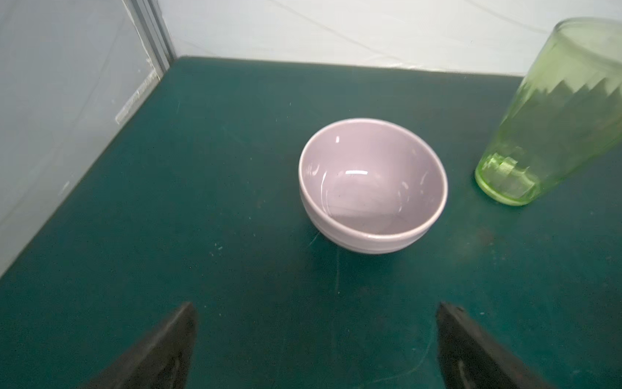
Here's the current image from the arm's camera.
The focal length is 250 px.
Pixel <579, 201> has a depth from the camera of 24.6 cm.
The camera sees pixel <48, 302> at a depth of 19.4 cm.
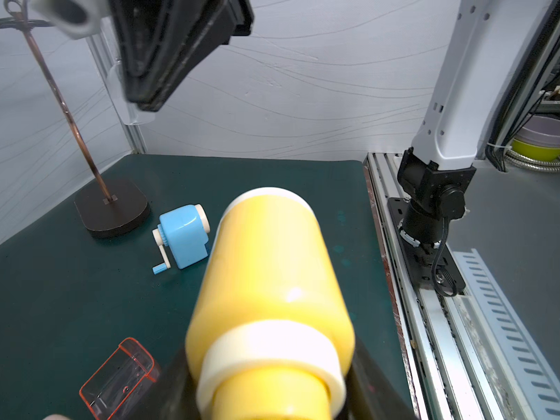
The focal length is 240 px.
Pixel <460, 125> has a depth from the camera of 27.2 cm.
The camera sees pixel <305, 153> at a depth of 69.0 cm.
